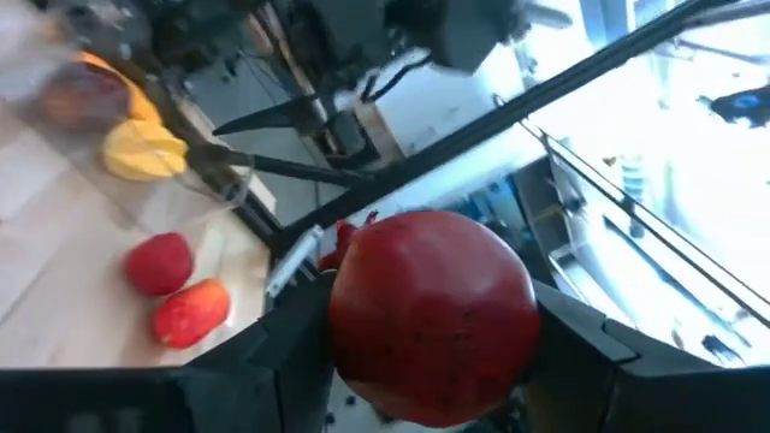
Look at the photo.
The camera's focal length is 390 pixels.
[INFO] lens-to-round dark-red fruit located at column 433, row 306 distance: 8.2 cm
